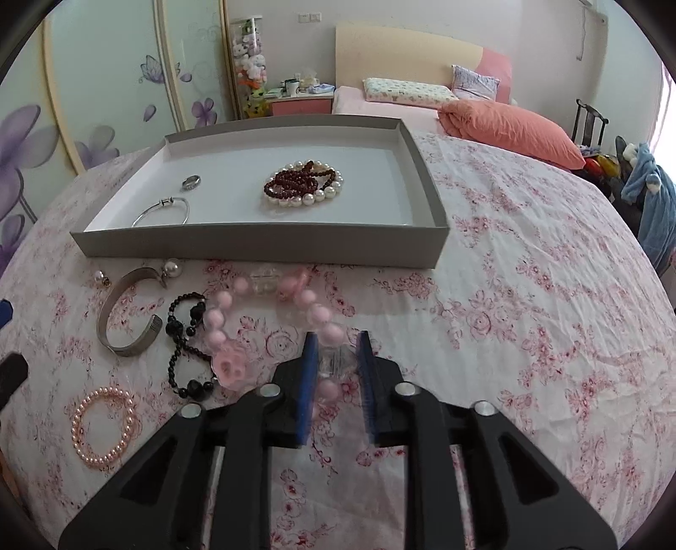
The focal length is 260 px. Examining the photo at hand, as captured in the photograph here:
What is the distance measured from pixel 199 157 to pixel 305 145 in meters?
0.142

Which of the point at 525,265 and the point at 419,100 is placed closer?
the point at 525,265

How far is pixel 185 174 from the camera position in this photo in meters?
0.254

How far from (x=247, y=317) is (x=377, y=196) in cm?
14.2

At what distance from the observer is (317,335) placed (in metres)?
0.120

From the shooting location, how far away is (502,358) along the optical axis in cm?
12.2

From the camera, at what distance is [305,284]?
14.8 centimetres

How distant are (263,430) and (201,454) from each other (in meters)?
0.021

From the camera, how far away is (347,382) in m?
0.118

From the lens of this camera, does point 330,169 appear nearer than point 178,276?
No

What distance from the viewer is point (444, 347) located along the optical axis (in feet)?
0.420

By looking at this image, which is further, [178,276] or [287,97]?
[287,97]

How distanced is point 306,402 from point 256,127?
1.048 feet

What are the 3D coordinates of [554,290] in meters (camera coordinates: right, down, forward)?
(0.167, 0.012, 0.150)

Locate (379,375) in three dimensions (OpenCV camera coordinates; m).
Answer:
(0.015, 0.036, 0.088)

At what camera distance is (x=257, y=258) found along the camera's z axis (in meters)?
0.162

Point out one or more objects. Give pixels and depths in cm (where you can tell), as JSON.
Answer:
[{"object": "open silver cuff", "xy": [127, 313], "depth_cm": 13.9}, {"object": "white pearl bracelet", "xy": [308, 199]}, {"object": "thin silver bangle", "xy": [163, 212]}, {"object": "small ring", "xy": [191, 183]}, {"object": "desk", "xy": [528, 296], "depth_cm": 14.7}, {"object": "grey tray", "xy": [262, 246], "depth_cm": 15.1}]

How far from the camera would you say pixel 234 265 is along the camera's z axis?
0.541 feet
